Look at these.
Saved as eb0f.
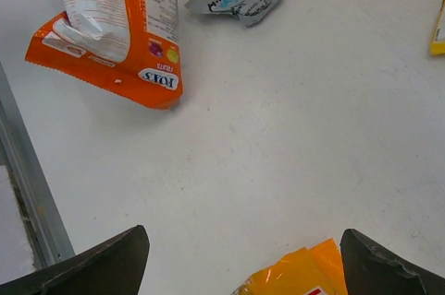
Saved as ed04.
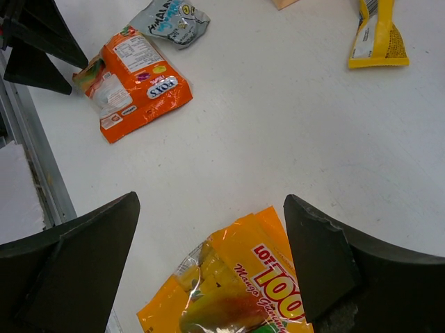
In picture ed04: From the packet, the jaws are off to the right as seen in the photo.
